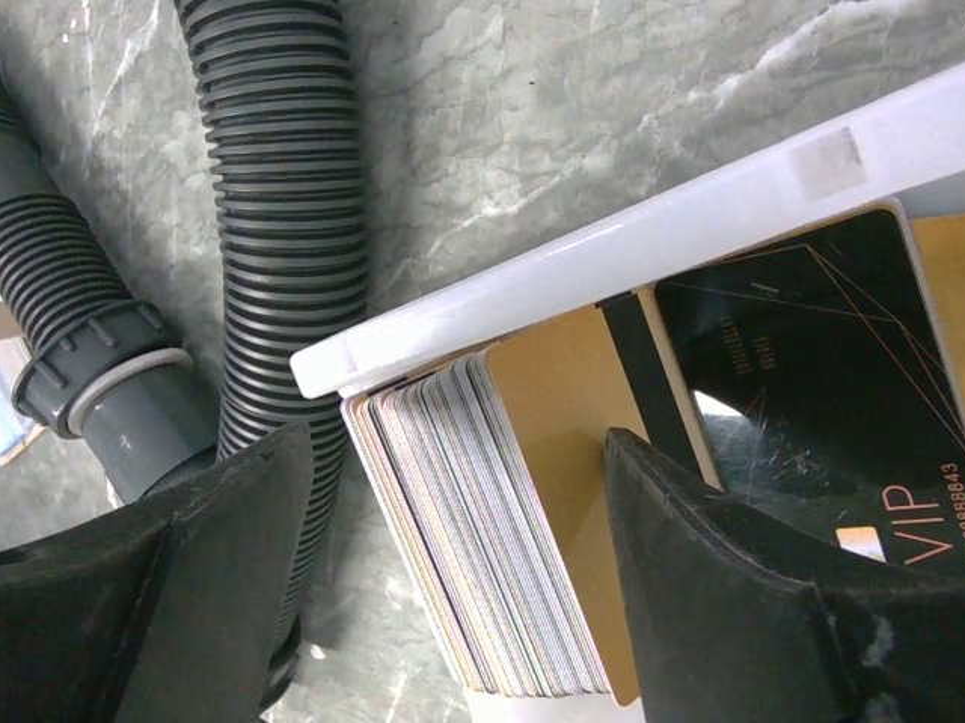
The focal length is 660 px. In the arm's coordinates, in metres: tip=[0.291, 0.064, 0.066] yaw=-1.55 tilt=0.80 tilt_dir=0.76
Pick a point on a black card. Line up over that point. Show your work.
Black card: pixel (798, 320)
Where the gripper would land: (459, 437)
Error right in the image ~ 0.061 m
Error up in the image ~ 0.027 m
Image right, in the arm's axes = (cos(yaw), sin(yaw)) = (cos(-1.55), sin(-1.55)) = (0.021, -1.000)
Image up, in the arm's axes = (-sin(yaw), cos(yaw)) = (1.000, 0.021)
Move = error right * image right + error up * image up = 0.061 * (0.021, -1.000) + 0.027 * (1.000, 0.021) = (0.028, -0.060) m
New position = tip + move = (0.291, 0.064) + (0.028, -0.060) = (0.319, 0.004) m
Length of the move = sqrt(0.028**2 + (-0.060)**2) = 0.066 m
Already lined up (within 0.02 m)? 0.066 >= 0.02, so no
